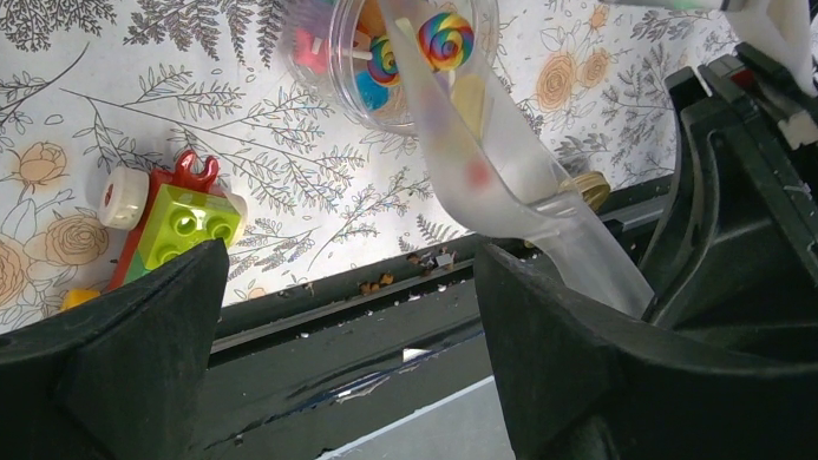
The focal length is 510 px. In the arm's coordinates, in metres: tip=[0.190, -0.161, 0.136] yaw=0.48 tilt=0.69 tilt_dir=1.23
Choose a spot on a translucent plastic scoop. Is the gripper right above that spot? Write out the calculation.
Translucent plastic scoop: pixel (493, 137)
Spot straight below the gripper: (216, 136)
Offset right in the image ≈ 0.094 m
Offset up in the image ≈ 0.010 m
Image right, in the arm's axes = (cos(yaw), sin(yaw)) = (cos(0.48), sin(0.48)) = (0.887, 0.462)
Image up, in the arm's axes = (-sin(yaw), cos(yaw)) = (-0.462, 0.887)
Move = offset right * image right + offset up * image up = 0.094 * (0.887, 0.462) + 0.010 * (-0.462, 0.887) = (0.079, 0.052) m
New position = tip + move = (0.190, -0.161) + (0.079, 0.052) = (0.269, -0.109) m
Distance to move = sqrt(0.079^2 + 0.052^2) = 0.095 m
Lined up (within 0.02 m)? 0.095 >= 0.02, so no
